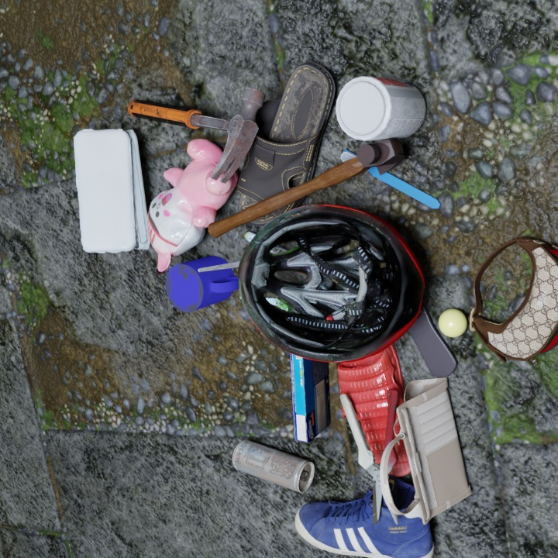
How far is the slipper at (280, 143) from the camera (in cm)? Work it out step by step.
Edge pixels: (310, 62), (269, 197)
Actual size across the line of sight: about 21.0 cm
Apparent size = sqrt((310 - 269)^2 + (197 - 62)^2) = 141 px
Focal length: about 710 px
Depth = focal length * actual size / apparent size = 710 * 21.0 / 141 = 105.7 cm
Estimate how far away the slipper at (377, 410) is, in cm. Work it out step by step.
Edge pixels: (368, 356), (394, 476)
Actual size across the line of sight: about 18.6 cm
Apparent size = sqrt((394 - 368)^2 + (476 - 356)^2) = 123 px
Depth = focal length * actual size / apparent size = 710 * 18.6 / 123 = 107.4 cm
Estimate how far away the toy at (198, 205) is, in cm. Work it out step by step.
Edge pixels: (220, 148), (155, 252)
Actual size across the line of sight: about 19.9 cm
Apparent size = sqrt((220 - 155)^2 + (252 - 148)^2) = 123 px
Depth = focal length * actual size / apparent size = 710 * 19.9 / 123 = 114.9 cm
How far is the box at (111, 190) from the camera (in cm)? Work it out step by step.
Edge pixels: (105, 129), (116, 253)
Actual size across the line of sight: about 21.0 cm
Apparent size = sqrt((116 - 105)^2 + (253 - 129)^2) = 124 px
Depth = focal length * actual size / apparent size = 710 * 21.0 / 124 = 120.2 cm
